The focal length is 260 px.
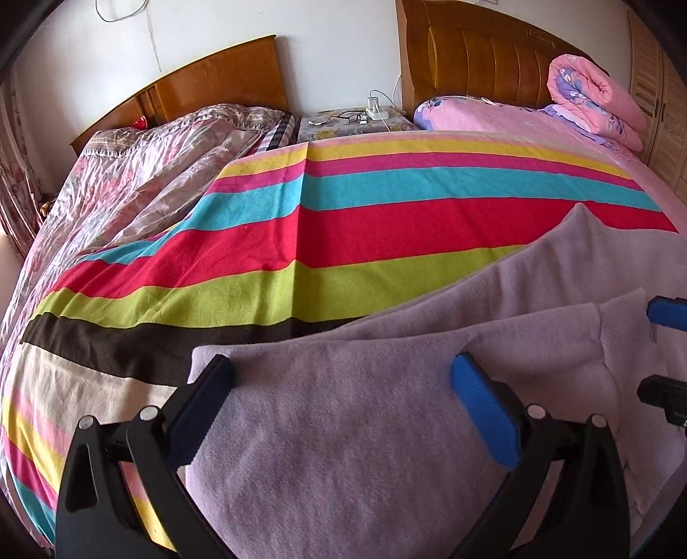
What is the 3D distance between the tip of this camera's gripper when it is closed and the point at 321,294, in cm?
4.7

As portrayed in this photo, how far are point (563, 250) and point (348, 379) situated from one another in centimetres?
18.2

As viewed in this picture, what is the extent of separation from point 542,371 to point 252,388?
13.3 cm

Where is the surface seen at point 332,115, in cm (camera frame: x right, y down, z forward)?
(-4.8, -82.6, 111.9)

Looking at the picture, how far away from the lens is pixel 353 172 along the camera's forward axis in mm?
267

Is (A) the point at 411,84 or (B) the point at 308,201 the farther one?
(A) the point at 411,84

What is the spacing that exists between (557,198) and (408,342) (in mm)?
268

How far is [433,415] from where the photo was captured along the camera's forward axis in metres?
0.094

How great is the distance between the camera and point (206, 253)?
21.1cm

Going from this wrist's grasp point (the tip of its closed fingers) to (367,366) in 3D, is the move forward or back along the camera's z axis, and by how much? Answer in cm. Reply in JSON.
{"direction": "back", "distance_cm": 2.6}

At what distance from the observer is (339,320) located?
0.153 meters

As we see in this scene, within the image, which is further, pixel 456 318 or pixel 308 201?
pixel 308 201

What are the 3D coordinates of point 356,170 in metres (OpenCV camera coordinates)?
(0.015, -0.121, 0.269)

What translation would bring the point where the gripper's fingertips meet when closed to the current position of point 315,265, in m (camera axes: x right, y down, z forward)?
(-0.018, -0.047, 0.052)

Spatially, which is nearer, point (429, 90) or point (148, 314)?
point (148, 314)

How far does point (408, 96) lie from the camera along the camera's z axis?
1081mm

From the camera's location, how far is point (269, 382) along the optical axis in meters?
0.103

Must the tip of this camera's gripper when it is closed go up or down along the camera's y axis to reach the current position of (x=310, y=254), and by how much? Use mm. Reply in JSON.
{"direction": "up", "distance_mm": 55}

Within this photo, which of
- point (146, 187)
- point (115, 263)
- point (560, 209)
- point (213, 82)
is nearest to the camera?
point (560, 209)

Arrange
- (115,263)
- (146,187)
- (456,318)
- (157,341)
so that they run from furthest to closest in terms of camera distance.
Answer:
(146,187) > (115,263) > (157,341) > (456,318)

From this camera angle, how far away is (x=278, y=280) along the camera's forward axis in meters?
0.176

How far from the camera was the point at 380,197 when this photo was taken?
230mm

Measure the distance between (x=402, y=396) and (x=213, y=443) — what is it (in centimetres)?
8.3

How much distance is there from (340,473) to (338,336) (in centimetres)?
6.2

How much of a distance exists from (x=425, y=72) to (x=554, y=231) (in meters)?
1.299

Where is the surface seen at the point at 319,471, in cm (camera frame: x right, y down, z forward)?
(-0.9, 7.2, 8.3)

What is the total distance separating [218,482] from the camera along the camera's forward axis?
7.7cm
